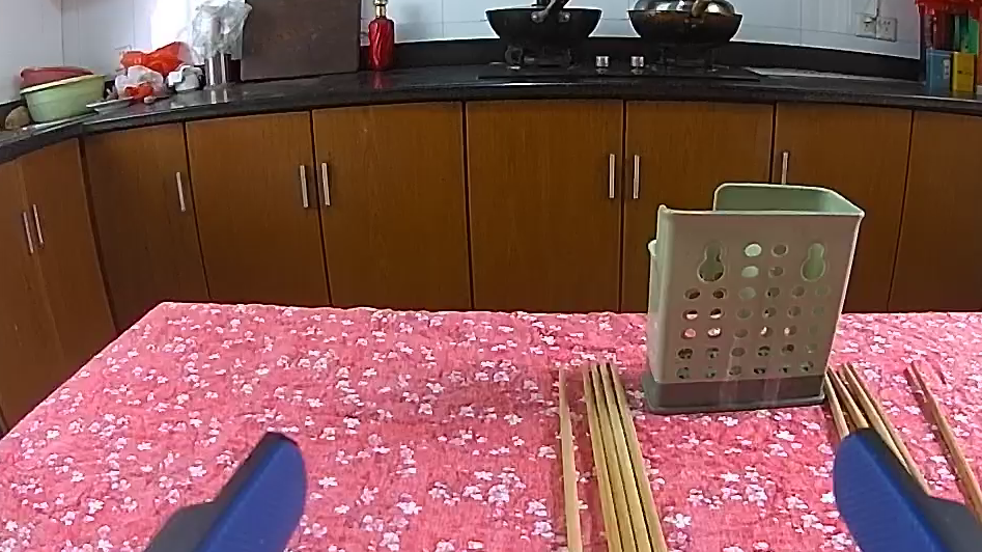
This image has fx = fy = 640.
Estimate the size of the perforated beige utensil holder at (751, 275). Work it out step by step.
Real size ≈ 15.3 cm
Edges: (748, 407), (758, 184)
Apparent size = √((758 − 748)² + (407 − 184)²) = 223 px
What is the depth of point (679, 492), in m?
0.340
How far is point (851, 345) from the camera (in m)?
0.508
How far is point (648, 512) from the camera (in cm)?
31.9
